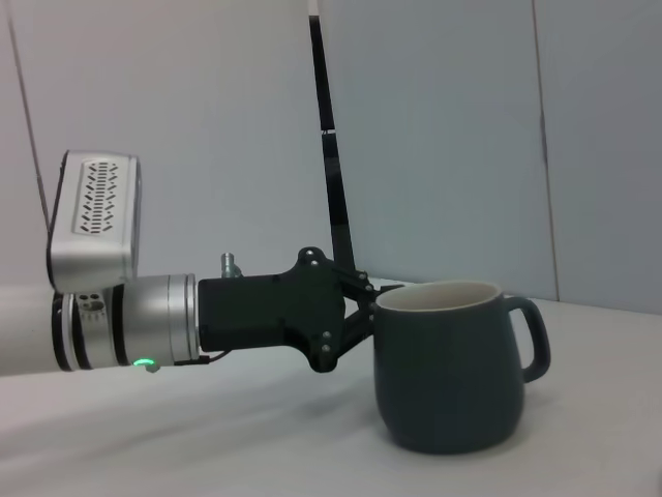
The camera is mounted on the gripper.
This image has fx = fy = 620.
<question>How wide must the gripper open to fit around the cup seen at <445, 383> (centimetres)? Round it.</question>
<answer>12</answer>
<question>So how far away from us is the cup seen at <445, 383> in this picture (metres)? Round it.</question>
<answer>0.37</answer>
